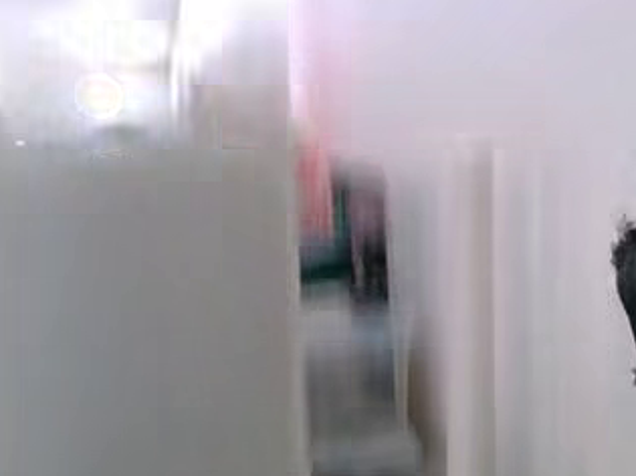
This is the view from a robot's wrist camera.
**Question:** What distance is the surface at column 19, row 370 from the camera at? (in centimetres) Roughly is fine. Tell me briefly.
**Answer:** The surface at column 19, row 370 lies at roughly 6 centimetres from the camera.

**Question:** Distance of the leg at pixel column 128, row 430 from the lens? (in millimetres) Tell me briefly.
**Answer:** The leg at pixel column 128, row 430 sits 61 millimetres from the camera.

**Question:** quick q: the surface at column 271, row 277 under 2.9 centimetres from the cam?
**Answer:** nope

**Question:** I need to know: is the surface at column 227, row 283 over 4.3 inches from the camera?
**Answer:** nope

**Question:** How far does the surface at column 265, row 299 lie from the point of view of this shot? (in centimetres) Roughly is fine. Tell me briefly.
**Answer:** Measured from the camera, the surface at column 265, row 299 is 6 centimetres away.

